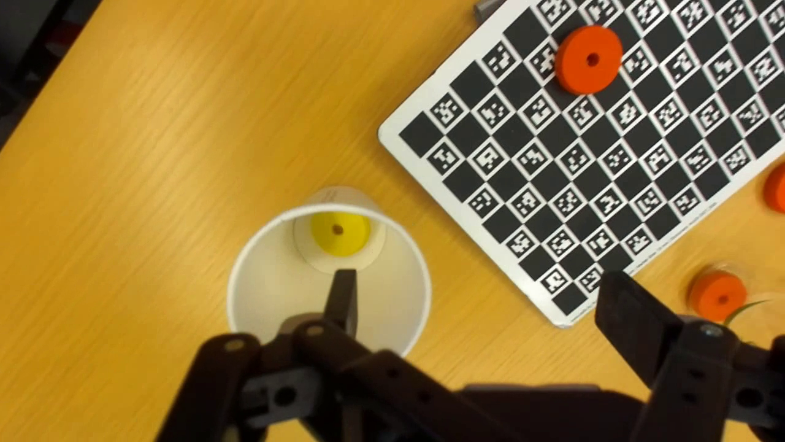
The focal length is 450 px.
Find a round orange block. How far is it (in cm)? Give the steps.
Position in the image: (711, 294)
Endpoints: (696, 274), (733, 312)
Span in the image = √((733 − 696)² + (312 − 274)²) = 53 px
True span ≈ 3.6 cm
Depth = focal length × true span ÷ span in the image = 450 × 3.6 ÷ 53 = 30.6 cm
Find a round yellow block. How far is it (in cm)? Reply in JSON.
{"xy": [343, 242], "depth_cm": 29.1}
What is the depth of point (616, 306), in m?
0.146
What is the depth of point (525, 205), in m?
0.289
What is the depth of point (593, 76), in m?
0.255
